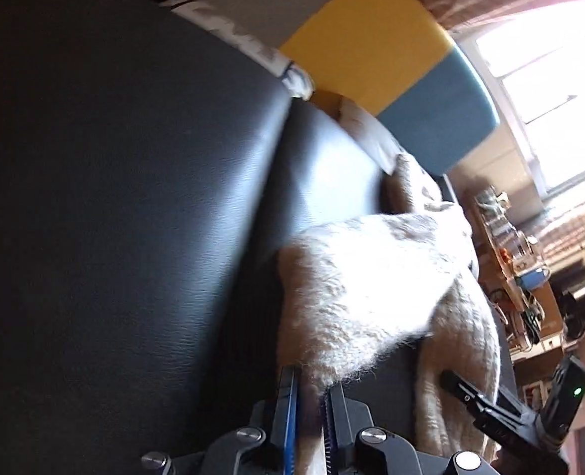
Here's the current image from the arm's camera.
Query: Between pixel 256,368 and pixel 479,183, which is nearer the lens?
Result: Pixel 256,368.
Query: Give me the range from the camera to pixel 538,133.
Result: 119.2 centimetres.
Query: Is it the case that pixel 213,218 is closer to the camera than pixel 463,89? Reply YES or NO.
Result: YES.
